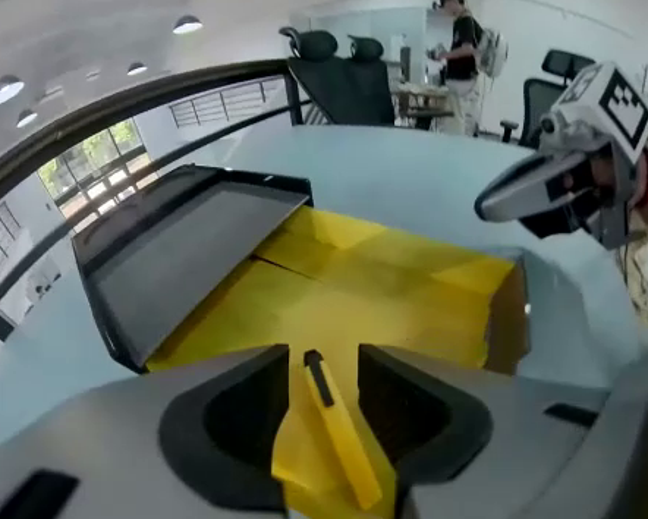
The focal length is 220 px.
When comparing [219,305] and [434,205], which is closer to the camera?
[219,305]

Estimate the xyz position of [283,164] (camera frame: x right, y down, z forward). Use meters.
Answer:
(-0.088, -0.204, 0.448)

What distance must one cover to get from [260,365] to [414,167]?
0.420m

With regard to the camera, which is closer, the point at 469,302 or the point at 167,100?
the point at 469,302

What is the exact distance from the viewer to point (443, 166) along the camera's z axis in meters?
0.377

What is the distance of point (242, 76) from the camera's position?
2.058 ft

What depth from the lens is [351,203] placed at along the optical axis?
314 millimetres

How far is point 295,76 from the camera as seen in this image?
628mm

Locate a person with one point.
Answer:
(456, 34)

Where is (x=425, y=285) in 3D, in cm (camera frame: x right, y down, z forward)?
(9.1, 2.4, 18.8)

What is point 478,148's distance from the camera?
439 millimetres

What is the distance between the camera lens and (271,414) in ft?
0.280

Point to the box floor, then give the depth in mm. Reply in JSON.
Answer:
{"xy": [399, 291], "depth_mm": 189}

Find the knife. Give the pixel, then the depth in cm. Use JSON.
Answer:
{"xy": [339, 436], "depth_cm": 11.4}

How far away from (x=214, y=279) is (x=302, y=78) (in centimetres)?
83.7

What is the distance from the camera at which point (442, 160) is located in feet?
1.310

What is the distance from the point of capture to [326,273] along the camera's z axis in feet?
0.698

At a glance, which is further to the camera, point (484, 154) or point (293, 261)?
point (484, 154)

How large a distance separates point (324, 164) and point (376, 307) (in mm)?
339

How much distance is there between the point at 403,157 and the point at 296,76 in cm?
54.9
